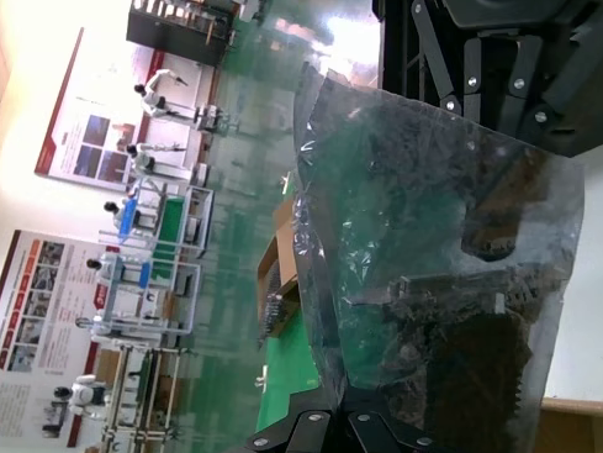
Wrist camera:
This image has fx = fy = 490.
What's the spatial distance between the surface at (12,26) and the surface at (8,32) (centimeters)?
19 centimeters.
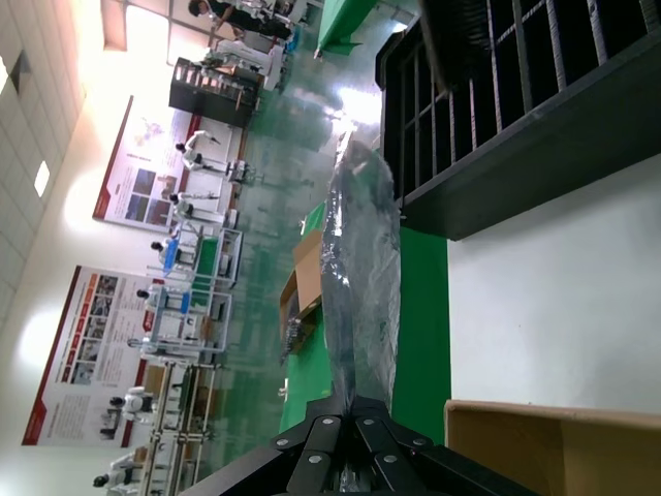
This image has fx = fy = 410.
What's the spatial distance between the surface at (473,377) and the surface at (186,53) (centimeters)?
862 centimeters.
